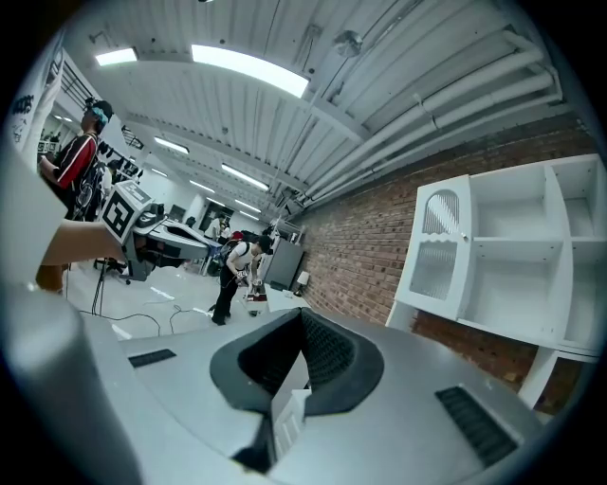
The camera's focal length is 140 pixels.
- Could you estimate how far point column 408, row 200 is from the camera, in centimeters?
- 107.4 centimeters or so.
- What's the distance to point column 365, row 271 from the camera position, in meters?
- It's about 1.258 meters away.
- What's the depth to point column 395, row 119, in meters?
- I'd say 1.060 meters.
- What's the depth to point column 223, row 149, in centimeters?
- Roughly 255.7 centimeters.
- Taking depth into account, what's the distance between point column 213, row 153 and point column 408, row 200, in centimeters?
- roughly 426.2 centimeters
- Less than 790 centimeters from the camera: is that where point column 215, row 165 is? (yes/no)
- Yes.
